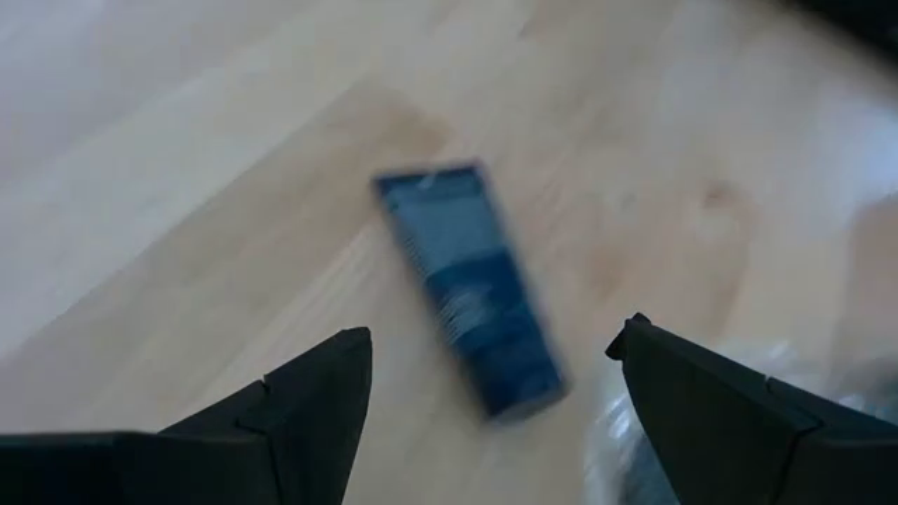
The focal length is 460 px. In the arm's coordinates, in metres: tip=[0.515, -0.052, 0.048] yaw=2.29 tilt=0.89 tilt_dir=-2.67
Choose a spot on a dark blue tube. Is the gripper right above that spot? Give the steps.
Dark blue tube: pixel (446, 225)
Spot straight below the gripper: (444, 381)
Gap right in the image ≈ -0.003 m
Gap up in the image ≈ 0.051 m
Image right, in the arm's axes = (cos(yaw), sin(yaw)) = (cos(2.29), sin(2.29)) = (-0.659, 0.752)
Image up, in the arm's axes = (-sin(yaw), cos(yaw)) = (-0.752, -0.659)
Move = gap right · image right + gap up · image up = -0.003 · (-0.659, 0.752) + 0.051 · (-0.752, -0.659) = (-0.036, -0.036) m
Goal = tip + move = (0.515, -0.052) + (-0.036, -0.036) = (0.479, -0.088) m
Length of the move = √((-0.036)² + (-0.036)²) = 0.051 m
Lined up (within 0.02 m)? 0.051 ≥ 0.02, so no
